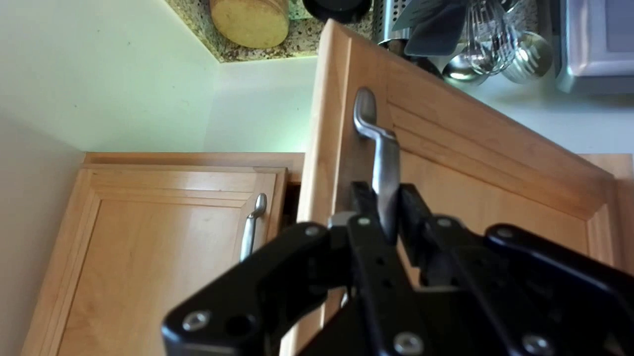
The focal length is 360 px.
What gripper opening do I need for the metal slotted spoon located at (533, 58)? Approximately 62 mm
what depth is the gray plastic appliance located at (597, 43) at Approximately 583 mm
